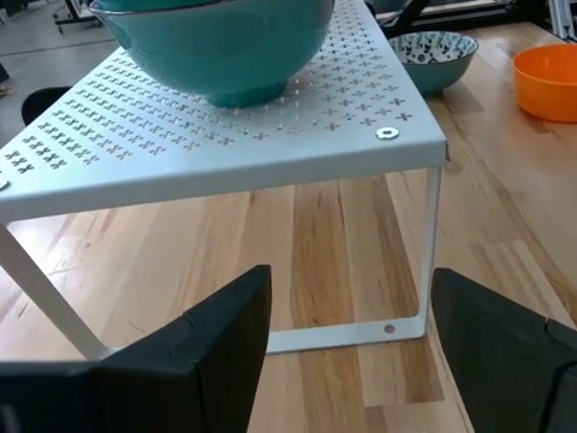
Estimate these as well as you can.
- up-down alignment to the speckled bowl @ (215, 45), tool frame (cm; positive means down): -6.8
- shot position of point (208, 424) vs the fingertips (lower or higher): lower
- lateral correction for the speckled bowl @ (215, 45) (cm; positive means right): -5.3
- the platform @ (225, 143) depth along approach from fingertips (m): 0.077
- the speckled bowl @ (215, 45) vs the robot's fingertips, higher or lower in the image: higher
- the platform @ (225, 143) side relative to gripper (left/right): left
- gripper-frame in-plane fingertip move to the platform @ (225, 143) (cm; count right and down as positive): -5.4, -2.8
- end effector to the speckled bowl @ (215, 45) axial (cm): 7.2
